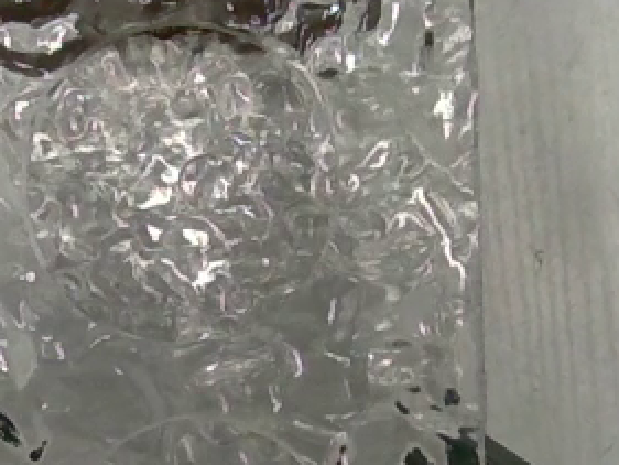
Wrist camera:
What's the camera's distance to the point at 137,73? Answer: approx. 4.3 inches
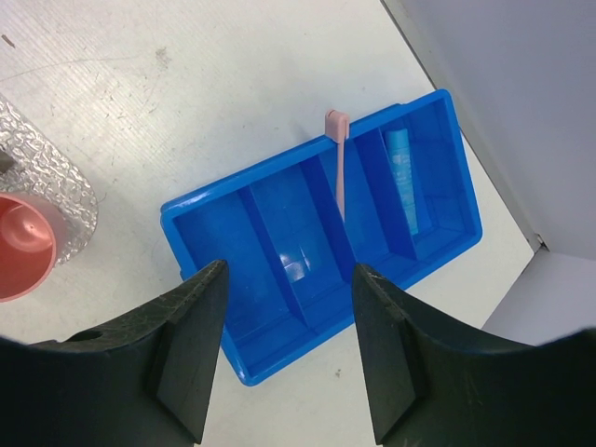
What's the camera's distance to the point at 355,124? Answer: approx. 15.0 inches
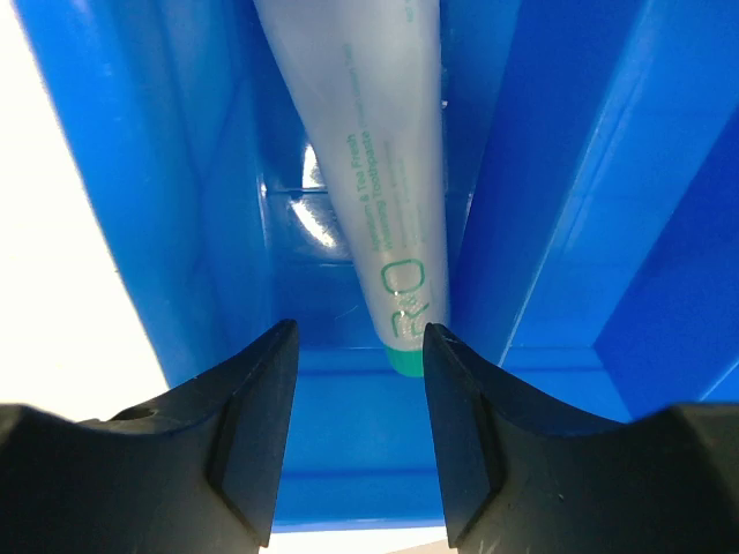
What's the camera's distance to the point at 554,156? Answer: approx. 4.4 inches
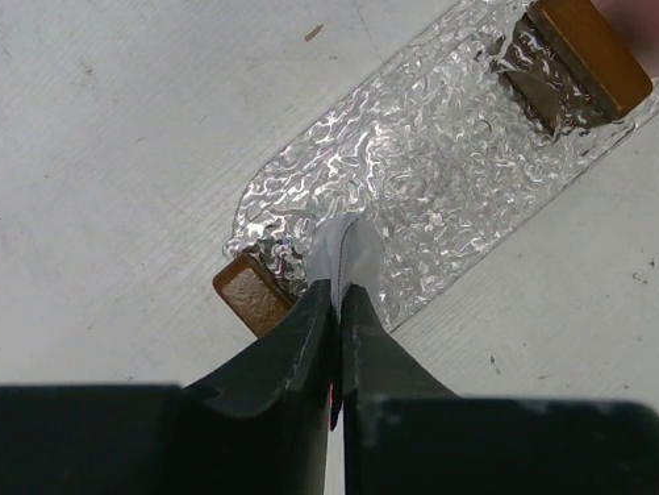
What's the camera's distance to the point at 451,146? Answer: approx. 11.1 inches
